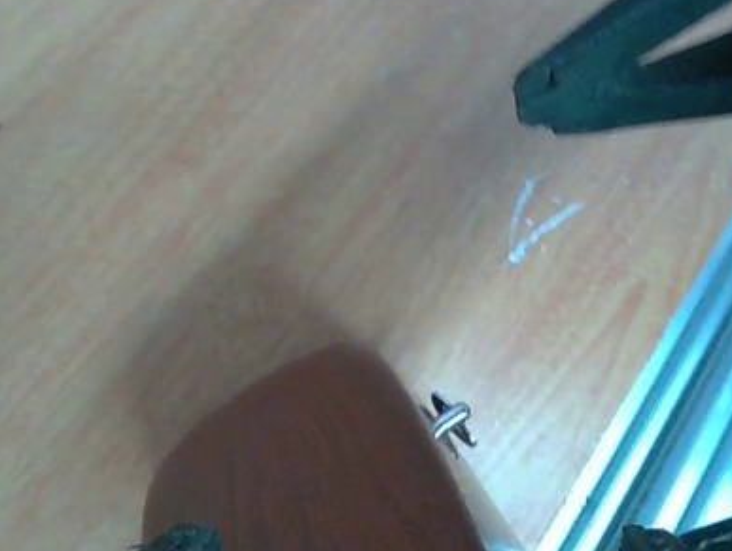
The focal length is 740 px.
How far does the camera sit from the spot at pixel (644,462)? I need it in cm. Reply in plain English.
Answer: The distance from the camera to the spot at pixel (644,462) is 29.9cm.
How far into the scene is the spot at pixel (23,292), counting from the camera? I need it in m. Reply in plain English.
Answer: The camera is separated from the spot at pixel (23,292) by 0.247m.
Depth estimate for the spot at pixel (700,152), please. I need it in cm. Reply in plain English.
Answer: The distance between the lens and the spot at pixel (700,152) is 33.8cm.
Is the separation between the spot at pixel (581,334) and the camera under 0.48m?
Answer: Yes
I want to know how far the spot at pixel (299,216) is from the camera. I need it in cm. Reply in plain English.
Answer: From where the picture was taken, the spot at pixel (299,216) is about 27.8cm away.
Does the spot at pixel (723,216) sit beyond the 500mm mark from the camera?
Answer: No
